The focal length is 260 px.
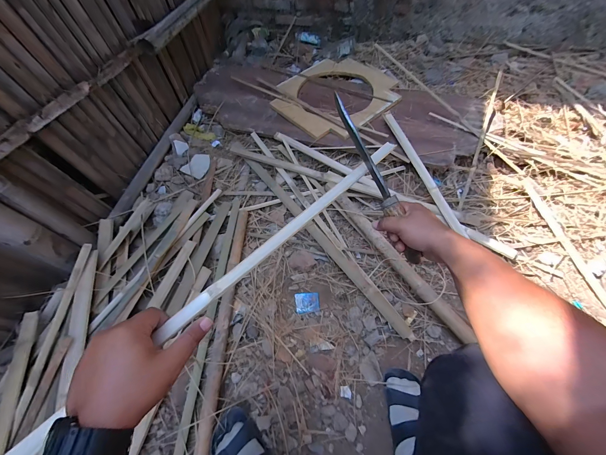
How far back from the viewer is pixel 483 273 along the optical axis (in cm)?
32.8

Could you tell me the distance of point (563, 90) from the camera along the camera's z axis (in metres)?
1.115

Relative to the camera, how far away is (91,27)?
30.16 inches

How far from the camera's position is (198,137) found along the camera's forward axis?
114.1 cm

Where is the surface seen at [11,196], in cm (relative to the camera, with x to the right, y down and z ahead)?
(-67.3, -7.1, 61.2)

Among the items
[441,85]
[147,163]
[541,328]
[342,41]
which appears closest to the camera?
[541,328]

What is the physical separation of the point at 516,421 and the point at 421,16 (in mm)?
1680

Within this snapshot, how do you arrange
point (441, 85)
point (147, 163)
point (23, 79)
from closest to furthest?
point (23, 79), point (147, 163), point (441, 85)

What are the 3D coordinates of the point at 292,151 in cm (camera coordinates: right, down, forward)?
(-4.1, -29.0, 101.4)

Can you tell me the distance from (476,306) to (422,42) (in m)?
1.505

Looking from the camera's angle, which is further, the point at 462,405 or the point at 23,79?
the point at 23,79

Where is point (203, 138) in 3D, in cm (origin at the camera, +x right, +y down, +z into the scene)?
(-42.8, -38.3, 114.4)

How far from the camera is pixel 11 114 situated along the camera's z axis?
623mm

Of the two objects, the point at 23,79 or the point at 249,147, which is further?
the point at 249,147

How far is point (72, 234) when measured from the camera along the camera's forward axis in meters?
0.745

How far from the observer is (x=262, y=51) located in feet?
4.578

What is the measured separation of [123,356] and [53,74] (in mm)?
834

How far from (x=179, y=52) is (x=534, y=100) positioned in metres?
1.519

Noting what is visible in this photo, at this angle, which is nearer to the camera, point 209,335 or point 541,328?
point 541,328

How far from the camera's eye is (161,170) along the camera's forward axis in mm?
1012

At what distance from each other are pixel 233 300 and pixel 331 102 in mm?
894

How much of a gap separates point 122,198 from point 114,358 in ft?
2.664

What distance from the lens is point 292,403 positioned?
654 mm
